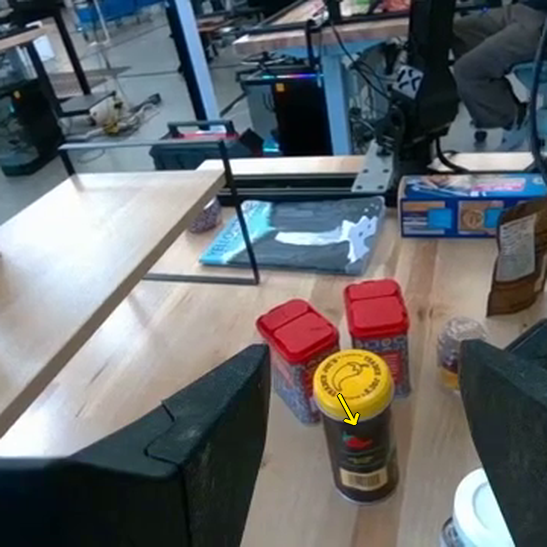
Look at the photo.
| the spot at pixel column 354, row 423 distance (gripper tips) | 197 mm |
